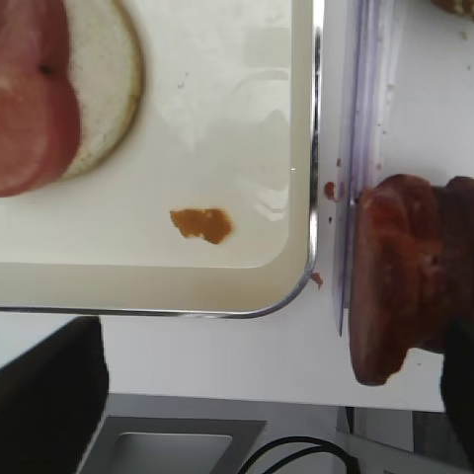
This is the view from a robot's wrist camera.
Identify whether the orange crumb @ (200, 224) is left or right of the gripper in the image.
left
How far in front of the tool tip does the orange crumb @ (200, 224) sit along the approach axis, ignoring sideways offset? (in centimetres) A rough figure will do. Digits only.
9
